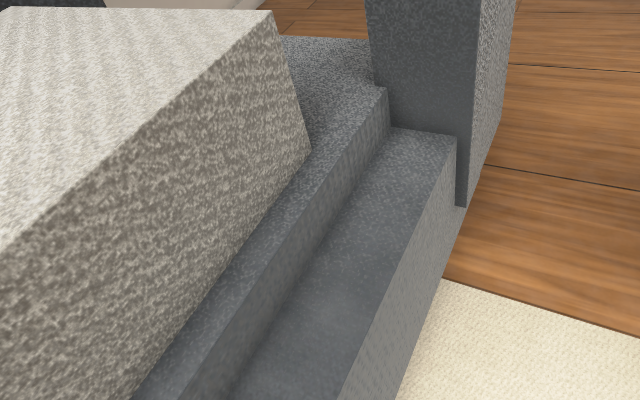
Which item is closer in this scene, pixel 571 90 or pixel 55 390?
pixel 55 390

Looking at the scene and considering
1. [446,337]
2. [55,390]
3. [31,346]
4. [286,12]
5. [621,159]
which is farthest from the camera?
[286,12]

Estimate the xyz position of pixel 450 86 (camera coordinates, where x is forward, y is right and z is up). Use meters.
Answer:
(0.542, 0.170, 0.148)

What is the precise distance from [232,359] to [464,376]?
1.817 feet

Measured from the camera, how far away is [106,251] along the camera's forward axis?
0.301m

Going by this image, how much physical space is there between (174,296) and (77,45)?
292mm

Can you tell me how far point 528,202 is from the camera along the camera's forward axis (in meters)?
1.043

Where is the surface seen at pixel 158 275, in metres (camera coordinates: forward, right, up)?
(0.350, -0.136, -0.063)

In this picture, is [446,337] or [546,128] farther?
[546,128]

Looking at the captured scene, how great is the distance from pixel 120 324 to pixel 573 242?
95.5 cm

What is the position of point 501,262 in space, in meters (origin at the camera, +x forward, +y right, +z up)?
(0.946, 0.412, -0.142)

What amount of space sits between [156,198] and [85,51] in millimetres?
212

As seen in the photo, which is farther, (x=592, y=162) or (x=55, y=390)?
(x=592, y=162)

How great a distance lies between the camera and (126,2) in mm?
1669

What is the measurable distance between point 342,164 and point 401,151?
0.121 m

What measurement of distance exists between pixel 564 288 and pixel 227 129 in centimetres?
81.4

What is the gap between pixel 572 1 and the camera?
1655 millimetres

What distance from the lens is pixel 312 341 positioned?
43.0 cm

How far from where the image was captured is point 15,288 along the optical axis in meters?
0.252

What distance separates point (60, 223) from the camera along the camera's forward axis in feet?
0.878

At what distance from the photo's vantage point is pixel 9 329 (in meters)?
0.255

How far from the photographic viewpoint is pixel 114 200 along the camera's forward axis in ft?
0.977

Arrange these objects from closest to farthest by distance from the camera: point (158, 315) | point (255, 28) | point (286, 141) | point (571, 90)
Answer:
1. point (158, 315)
2. point (255, 28)
3. point (286, 141)
4. point (571, 90)
